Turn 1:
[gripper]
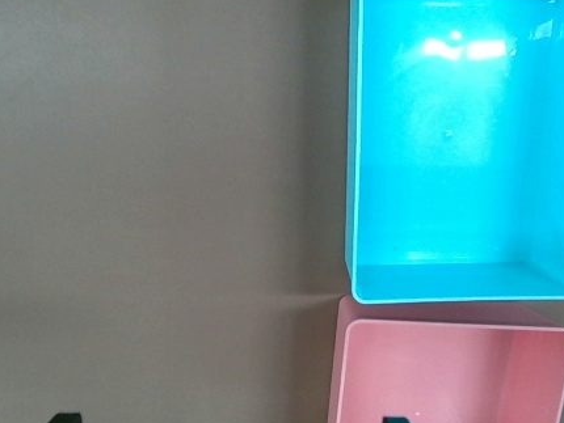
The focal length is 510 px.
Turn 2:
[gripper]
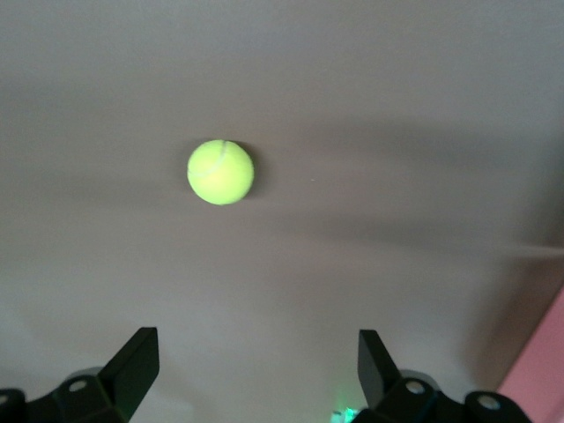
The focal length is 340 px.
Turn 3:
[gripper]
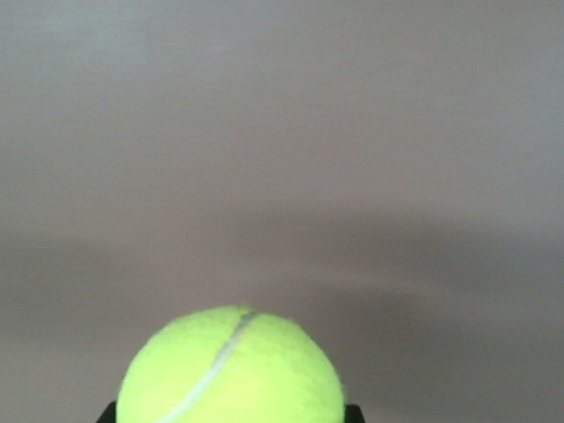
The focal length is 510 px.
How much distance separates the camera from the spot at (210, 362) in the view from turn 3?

119 millimeters

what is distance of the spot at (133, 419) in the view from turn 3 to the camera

118 millimeters

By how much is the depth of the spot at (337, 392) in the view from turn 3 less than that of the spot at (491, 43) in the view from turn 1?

393 millimeters

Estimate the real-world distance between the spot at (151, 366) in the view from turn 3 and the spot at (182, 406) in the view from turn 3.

15 millimeters

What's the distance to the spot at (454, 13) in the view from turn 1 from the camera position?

519 millimeters

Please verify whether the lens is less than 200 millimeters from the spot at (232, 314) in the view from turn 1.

no

